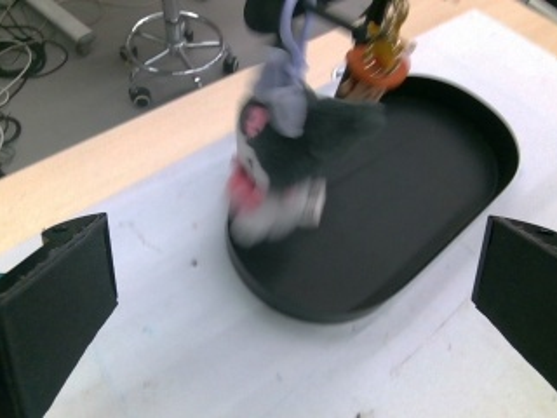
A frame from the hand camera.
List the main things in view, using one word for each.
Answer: Tray, plush, table, stool, cables, gripper
Need depth of pixel (x=383, y=169) from the camera. Use a full sentence.
Answer: The camera is separated from pixel (x=383, y=169) by 36.2 cm.
What depth does the camera see pixel (x=300, y=283) at? Use a full sentence.
Answer: The camera sees pixel (x=300, y=283) at a depth of 28.7 cm.
need distance the grey plush keychain located at (x=288, y=157) to pixel (x=362, y=343)
Use a full sentence.
Answer: The distance separating the grey plush keychain located at (x=288, y=157) and pixel (x=362, y=343) is roughly 14.5 cm.
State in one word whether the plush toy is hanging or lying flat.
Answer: Hanging
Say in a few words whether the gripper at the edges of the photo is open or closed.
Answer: It's open
